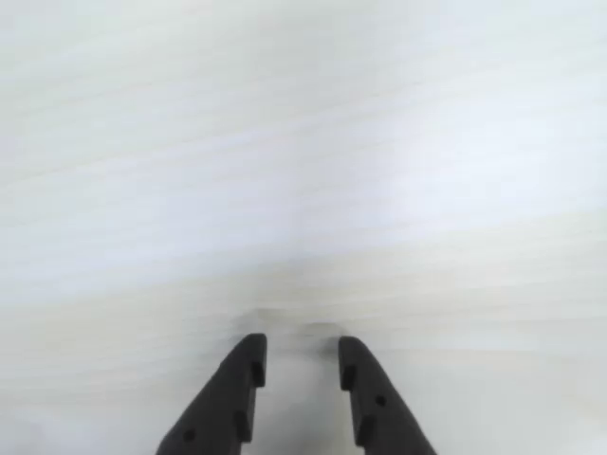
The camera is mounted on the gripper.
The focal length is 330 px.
depth from camera for the point at <481, 286>
Answer:
12.0 cm
Tell me how far into the scene the point at <157, 160> sits, measured from the camera.
Answer:
13.3 cm
The point at <601, 235> or the point at <15, 118>, farther from camera?
Answer:
the point at <15, 118>
How far into the scene is the point at <173, 178>, counting from the camera?
Answer:
13.3 cm
